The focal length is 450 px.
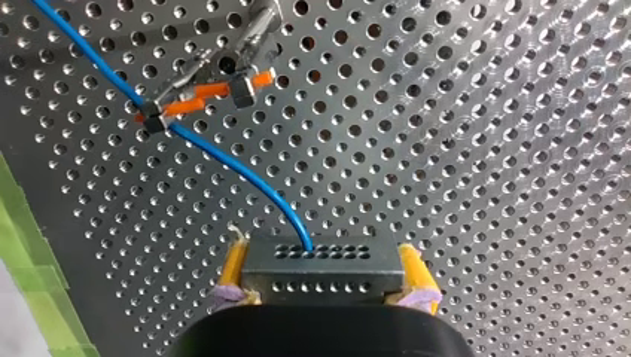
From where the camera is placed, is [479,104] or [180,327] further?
[180,327]

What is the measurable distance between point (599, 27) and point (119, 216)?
0.341 meters

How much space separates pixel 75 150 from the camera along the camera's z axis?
30.8cm

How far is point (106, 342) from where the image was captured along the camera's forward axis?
400mm

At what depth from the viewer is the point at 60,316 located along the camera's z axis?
15.17 inches

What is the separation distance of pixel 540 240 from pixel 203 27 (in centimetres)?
27.9

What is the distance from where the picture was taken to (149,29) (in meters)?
0.268

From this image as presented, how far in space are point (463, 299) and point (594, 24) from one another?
217 millimetres

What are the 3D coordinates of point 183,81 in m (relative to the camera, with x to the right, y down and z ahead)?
(-0.041, -0.034, 0.138)

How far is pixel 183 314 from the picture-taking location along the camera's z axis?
38.1 centimetres

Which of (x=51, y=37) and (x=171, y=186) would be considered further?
(x=171, y=186)

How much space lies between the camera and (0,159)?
313mm

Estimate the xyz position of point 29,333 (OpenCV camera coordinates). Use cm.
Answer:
(-25.6, 12.7, 39.8)

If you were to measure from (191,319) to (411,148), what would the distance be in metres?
0.235

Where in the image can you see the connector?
[320,272]

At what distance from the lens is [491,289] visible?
36.1cm

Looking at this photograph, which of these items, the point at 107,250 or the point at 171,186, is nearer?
the point at 171,186

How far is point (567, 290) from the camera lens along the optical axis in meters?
0.360
